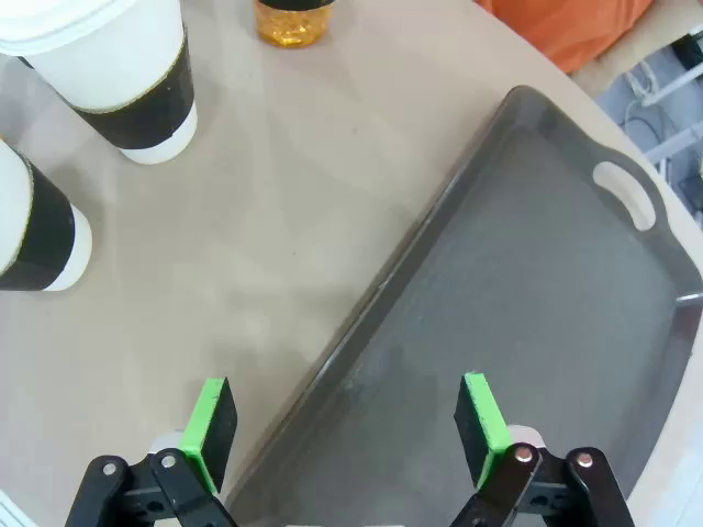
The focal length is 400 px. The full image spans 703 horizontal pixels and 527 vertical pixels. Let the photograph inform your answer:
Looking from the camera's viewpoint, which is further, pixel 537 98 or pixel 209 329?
pixel 537 98

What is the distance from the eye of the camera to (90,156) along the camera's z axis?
0.763 ft

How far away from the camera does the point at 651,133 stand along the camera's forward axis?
1.519m

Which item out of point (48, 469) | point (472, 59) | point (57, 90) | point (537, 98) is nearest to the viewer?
point (57, 90)

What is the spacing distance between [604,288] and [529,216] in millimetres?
94

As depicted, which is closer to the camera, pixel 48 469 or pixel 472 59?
pixel 48 469

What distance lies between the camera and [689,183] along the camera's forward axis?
1552 millimetres

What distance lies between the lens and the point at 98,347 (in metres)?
0.220

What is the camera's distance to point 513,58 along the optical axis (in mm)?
306

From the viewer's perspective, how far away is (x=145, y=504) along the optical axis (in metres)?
0.082

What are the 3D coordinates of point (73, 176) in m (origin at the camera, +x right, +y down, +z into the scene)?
(-0.199, -0.069, 0.229)

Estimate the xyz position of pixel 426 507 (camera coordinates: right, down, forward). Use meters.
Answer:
(0.051, 0.162, 0.239)

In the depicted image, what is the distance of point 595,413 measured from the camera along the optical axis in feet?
0.890

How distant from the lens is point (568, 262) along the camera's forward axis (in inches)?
11.12

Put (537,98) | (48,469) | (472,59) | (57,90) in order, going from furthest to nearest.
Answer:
(472,59), (537,98), (48,469), (57,90)

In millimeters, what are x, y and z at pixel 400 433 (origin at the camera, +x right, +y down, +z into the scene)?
(31, 104, 243)

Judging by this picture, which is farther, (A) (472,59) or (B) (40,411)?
(A) (472,59)

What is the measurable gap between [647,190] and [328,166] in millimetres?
276

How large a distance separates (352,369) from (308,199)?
112mm

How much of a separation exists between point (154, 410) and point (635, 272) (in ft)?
1.308

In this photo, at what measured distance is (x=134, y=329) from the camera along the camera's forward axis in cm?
22.6

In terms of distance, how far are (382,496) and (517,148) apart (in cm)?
27.6

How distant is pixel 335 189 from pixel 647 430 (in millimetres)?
335
